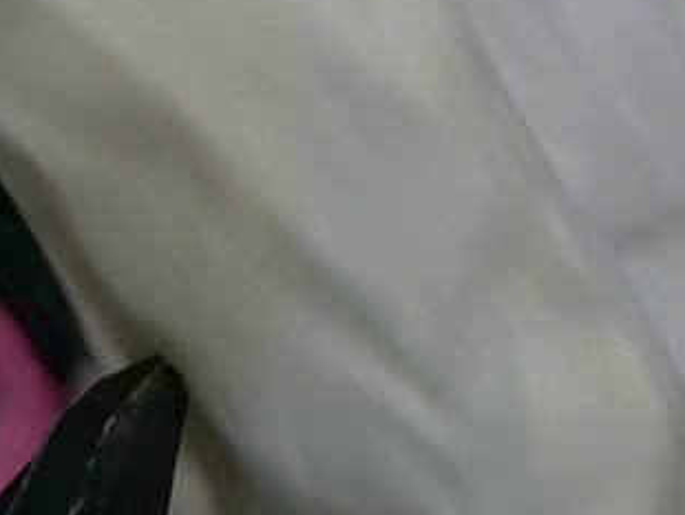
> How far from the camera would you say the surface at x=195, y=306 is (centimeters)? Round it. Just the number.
10
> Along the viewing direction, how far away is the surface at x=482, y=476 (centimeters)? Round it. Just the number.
9
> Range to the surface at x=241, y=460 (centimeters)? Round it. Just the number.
10
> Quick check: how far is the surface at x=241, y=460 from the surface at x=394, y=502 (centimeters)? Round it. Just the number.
2
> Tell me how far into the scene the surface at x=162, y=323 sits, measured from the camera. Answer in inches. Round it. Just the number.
4
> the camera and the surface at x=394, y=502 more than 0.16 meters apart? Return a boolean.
false
